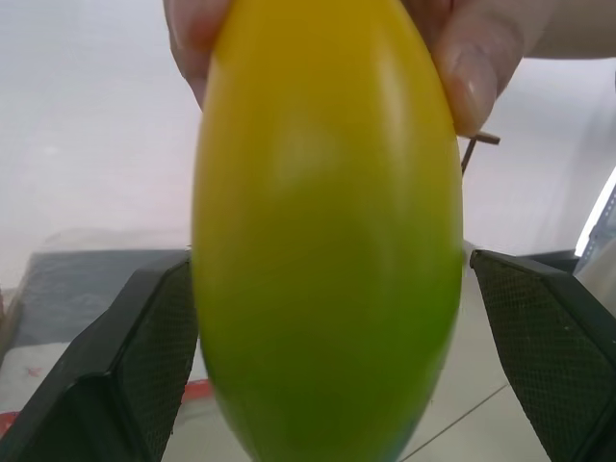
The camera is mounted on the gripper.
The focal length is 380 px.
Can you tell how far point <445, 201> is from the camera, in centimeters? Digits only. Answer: 6.7
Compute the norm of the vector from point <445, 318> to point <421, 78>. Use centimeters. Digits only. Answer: 4.3
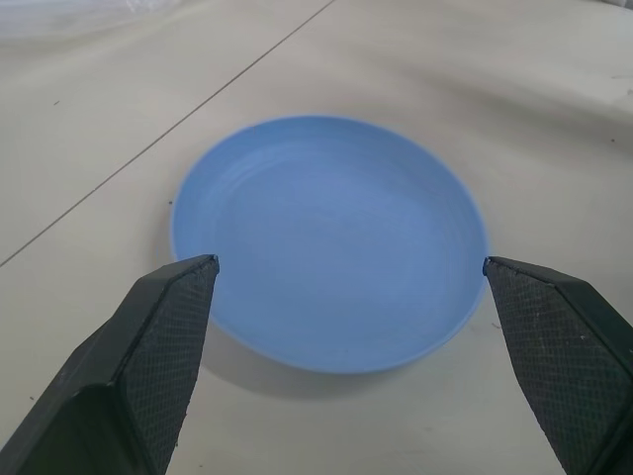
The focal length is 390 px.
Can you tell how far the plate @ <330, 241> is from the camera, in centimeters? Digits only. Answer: 24.7
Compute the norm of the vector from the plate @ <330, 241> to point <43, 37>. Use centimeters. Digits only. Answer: 32.5
